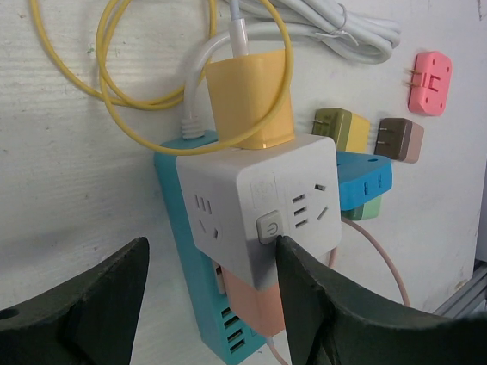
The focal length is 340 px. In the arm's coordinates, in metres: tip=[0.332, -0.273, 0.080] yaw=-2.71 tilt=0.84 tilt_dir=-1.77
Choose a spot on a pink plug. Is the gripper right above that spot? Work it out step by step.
Pink plug: at (433, 71)
Where the gripper would land: (200, 234)
Error right in the image ~ 0.309 m
Error up in the image ~ 0.103 m
Image right, in the arm's axes = (cos(yaw), sin(yaw)) = (cos(-2.71), sin(-2.71)) = (-0.908, -0.418)
Image up, in the arm's axes = (-sin(yaw), cos(yaw)) = (0.418, -0.908)
Move = error right * image right + error up * image up = 0.309 * (-0.908, -0.418) + 0.103 * (0.418, -0.908) = (-0.238, -0.223) m
New position = tip + move = (0.332, -0.273) + (-0.238, -0.223) = (0.094, -0.496) m
Length of the move = sqrt((-0.238)**2 + (-0.223)**2) = 0.326 m
Lined up (within 0.02 m)? 0.326 >= 0.02, so no
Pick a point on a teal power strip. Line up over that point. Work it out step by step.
Teal power strip: at (224, 333)
Where the gripper would land: (200, 234)
Error right in the image ~ 0.034 m
Error up in the image ~ -0.084 m
Image right, in the arm's axes = (cos(yaw), sin(yaw)) = (cos(-2.71), sin(-2.71)) = (-0.908, -0.418)
Image up, in the arm's axes = (-sin(yaw), cos(yaw)) = (0.418, -0.908)
Move = error right * image right + error up * image up = 0.034 * (-0.908, -0.418) + (-0.084) * (0.418, -0.908) = (-0.066, 0.062) m
New position = tip + move = (0.332, -0.273) + (-0.066, 0.062) = (0.266, -0.211) m
Length of the move = sqrt((-0.066)**2 + 0.062**2) = 0.091 m
Lined up already (within 0.02 m)? 0.091 >= 0.02, so no
